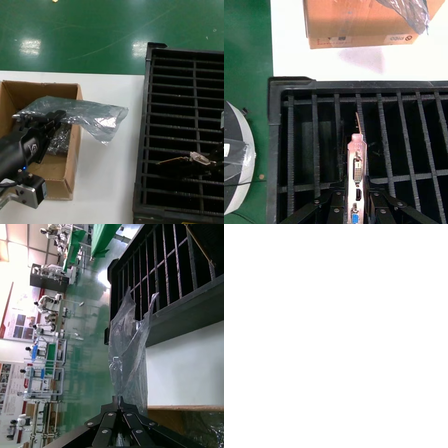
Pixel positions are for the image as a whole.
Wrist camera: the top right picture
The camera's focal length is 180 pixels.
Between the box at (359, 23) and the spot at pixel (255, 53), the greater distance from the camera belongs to the spot at pixel (255, 53).
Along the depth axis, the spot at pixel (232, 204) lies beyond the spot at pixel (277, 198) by 51 cm.
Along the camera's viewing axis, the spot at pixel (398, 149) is 34 cm out.
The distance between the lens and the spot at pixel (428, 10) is 41 cm.
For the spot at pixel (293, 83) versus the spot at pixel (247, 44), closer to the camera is the spot at pixel (293, 83).
